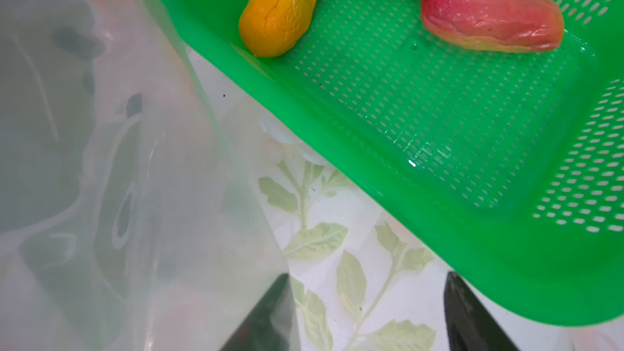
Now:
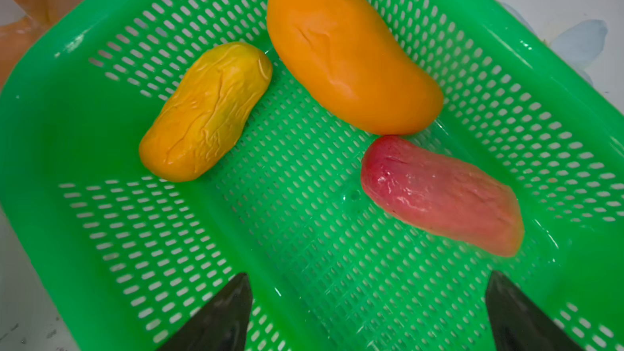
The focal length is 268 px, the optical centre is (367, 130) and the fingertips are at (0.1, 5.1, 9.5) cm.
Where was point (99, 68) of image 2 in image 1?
out of view
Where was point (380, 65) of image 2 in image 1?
out of view
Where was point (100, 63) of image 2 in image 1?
out of view
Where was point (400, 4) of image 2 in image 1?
out of view
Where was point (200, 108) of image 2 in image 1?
out of view
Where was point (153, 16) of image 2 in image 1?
out of view
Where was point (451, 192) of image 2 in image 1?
out of view
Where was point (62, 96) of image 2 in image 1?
out of view
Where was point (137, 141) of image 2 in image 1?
[237, 19]
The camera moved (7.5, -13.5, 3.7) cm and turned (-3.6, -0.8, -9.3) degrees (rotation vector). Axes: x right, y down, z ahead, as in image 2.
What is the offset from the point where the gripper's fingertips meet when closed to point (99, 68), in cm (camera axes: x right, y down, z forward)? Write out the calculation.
Match in image 1: out of view, so can't triangulate
Depth ≈ 17.7 cm
Right of the camera ≈ -17.8 cm
Down from the camera ≈ -3.9 cm
From the fingertips = (right, down, depth) - fingertips = (-17.8, -3.9, 17.7) - (0.1, 5.1, 9.5) = (-17.9, -9.0, 8.2) cm
Between the fingers? no
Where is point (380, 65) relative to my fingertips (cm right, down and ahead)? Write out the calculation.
Match in image 1: out of view, so can't triangulate
Depth ≈ 18.2 cm
Right of the camera ≈ 0.9 cm
Down from the camera ≈ -4.2 cm
From the fingertips = (right, down, depth) - fingertips = (0.9, -4.2, 18.2) - (0.1, 5.1, 9.5) = (0.8, -9.3, 8.7) cm
Between the fingers? no
